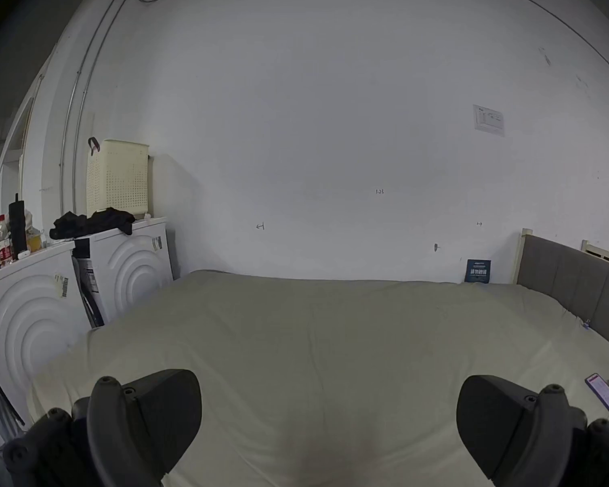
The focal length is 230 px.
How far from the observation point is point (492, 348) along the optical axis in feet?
1.59

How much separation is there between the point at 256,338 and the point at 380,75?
1.39 m

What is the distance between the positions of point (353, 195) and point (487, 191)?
789mm

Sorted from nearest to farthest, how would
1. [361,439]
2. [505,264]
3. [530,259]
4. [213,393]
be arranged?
[361,439] → [213,393] → [530,259] → [505,264]

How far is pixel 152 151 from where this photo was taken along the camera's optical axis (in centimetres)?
132.3

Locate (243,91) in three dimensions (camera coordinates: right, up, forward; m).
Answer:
(-0.380, 0.902, 1.159)

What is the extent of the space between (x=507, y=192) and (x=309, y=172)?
117.7 centimetres

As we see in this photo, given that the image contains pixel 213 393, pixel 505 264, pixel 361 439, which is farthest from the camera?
pixel 505 264

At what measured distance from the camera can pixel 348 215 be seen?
46.54 inches

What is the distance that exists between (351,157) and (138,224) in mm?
1169

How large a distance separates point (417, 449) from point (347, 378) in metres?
0.24

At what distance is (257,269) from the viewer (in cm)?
132.6

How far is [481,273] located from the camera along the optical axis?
3.568 ft

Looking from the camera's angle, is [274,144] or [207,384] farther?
[274,144]

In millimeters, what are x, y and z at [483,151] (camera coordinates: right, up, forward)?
(988, 561, 970)

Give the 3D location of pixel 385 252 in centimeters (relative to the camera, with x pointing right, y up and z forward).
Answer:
(43.4, -4.7, 117.8)

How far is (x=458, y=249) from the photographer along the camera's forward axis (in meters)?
1.10

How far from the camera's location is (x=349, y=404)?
392 mm

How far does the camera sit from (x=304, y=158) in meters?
1.17

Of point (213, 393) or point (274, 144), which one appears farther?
point (274, 144)

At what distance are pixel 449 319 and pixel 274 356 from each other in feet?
2.06

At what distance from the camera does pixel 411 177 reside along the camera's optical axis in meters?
1.09
